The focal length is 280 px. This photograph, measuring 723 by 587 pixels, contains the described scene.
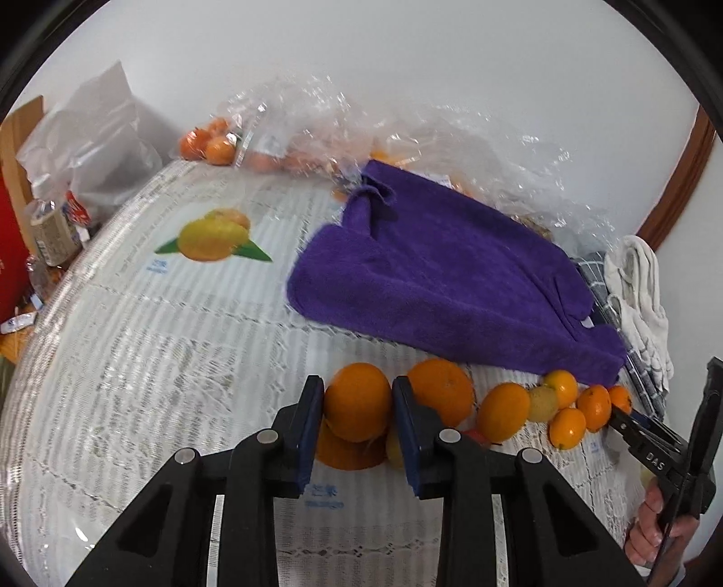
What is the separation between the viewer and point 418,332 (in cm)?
16.5

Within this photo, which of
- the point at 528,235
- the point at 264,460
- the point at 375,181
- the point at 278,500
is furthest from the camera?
the point at 528,235

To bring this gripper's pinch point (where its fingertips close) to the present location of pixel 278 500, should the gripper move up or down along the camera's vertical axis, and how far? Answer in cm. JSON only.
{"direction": "down", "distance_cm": 4.6}

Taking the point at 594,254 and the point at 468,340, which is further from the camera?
the point at 594,254

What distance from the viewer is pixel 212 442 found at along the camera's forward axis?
104 mm

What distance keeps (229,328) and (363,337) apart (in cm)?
7.9

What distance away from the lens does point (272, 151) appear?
0.795ft

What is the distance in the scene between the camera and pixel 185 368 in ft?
0.39

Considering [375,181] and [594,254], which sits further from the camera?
[594,254]

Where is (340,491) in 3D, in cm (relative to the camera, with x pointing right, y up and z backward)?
(-0.8, -8.1, -10.8)

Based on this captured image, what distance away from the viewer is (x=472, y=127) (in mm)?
306

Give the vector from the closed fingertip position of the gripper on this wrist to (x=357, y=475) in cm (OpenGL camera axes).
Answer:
(0.0, -4.2, 1.5)

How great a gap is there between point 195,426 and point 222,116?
1.062 ft

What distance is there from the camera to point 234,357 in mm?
134

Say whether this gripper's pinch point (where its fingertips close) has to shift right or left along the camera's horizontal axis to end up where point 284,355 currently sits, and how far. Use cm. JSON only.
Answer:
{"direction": "left", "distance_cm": 4.0}

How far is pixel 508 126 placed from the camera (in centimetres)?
28.4

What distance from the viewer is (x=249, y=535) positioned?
0.04 metres

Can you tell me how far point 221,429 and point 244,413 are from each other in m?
0.01

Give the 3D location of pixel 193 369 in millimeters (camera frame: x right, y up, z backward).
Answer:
(-83, -28, -122)

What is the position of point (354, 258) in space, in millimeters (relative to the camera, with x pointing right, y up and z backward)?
(-2, 30, -149)

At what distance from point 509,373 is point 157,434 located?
22.7 cm

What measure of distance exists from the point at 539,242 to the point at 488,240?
0.09 metres

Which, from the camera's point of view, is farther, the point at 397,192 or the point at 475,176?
the point at 475,176

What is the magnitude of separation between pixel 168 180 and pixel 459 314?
0.29 meters

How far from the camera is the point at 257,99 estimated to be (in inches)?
8.68

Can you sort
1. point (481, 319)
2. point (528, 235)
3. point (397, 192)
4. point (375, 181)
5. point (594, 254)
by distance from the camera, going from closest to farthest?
point (481, 319) < point (375, 181) < point (397, 192) < point (528, 235) < point (594, 254)

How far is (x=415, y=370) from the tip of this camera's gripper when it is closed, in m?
0.03
